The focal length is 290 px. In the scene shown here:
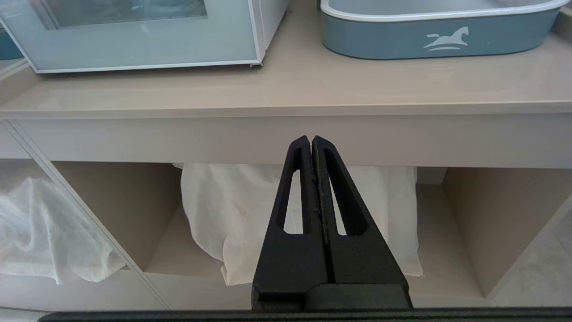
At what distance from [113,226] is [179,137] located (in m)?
0.38

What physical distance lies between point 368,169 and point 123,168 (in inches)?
21.47

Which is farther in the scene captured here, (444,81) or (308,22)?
(308,22)

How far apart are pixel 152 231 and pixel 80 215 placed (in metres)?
0.18

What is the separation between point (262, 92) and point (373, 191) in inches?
11.74

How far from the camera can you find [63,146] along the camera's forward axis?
45.8 cm

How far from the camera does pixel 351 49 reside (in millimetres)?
430

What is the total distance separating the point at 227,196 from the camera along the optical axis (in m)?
0.63

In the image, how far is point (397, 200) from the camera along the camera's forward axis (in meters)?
0.59

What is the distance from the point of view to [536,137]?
0.35 meters

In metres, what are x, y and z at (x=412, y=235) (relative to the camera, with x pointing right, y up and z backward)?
(0.291, -0.174, -0.671)

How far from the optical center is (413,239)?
67.7 cm

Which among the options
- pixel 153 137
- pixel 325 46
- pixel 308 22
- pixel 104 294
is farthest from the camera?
pixel 104 294

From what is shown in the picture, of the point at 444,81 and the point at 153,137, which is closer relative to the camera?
the point at 444,81

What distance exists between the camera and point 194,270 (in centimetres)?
73.3

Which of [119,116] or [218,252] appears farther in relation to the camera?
[218,252]

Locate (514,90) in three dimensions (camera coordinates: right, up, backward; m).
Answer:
(0.264, 0.082, -0.334)

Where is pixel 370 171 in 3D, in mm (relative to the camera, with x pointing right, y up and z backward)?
(153, -19, -533)

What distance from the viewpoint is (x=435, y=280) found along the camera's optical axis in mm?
663

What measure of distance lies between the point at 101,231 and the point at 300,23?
24.25 inches

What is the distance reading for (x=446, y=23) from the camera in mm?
377

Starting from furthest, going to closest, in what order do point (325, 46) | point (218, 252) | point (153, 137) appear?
1. point (218, 252)
2. point (325, 46)
3. point (153, 137)

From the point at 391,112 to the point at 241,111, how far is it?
7.07 inches
